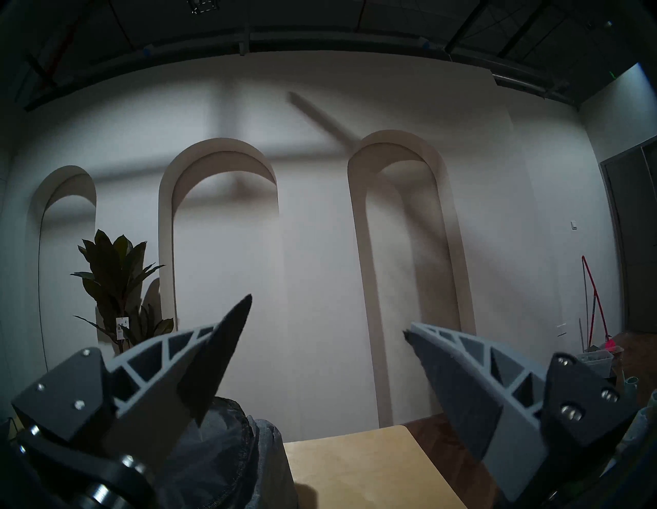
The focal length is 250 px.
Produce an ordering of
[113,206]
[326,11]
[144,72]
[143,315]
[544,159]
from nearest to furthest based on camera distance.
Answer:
[143,315], [113,206], [144,72], [544,159], [326,11]

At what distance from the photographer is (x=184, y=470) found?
20.4 cm

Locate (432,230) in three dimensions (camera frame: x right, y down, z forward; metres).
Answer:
(0.847, -0.178, 1.926)

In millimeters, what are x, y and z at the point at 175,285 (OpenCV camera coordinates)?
(-1048, 224, 1667)

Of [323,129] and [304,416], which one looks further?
[323,129]

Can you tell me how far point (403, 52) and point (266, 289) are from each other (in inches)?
94.19

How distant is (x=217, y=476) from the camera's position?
0.658ft

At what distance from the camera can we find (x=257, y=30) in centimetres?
317.0

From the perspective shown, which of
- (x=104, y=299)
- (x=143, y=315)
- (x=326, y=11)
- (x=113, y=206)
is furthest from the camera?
(x=326, y=11)

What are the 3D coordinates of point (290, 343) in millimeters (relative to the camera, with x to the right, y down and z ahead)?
(-212, 555, 1521)

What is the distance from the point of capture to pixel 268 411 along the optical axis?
161.1cm

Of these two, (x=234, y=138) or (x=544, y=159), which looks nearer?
(x=234, y=138)

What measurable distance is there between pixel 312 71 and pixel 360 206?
1136 mm

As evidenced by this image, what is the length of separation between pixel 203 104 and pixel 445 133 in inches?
73.12

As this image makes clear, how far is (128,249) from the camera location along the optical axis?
138.4cm

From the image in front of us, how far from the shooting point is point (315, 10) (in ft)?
9.82

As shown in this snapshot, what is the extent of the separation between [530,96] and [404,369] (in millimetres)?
3246

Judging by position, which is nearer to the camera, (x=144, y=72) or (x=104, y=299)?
(x=104, y=299)

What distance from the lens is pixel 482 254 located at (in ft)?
5.70

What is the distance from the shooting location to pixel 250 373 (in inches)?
64.46

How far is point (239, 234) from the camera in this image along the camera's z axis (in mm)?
1763

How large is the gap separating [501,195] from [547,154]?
118.1 centimetres

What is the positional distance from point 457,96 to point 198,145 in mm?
2139
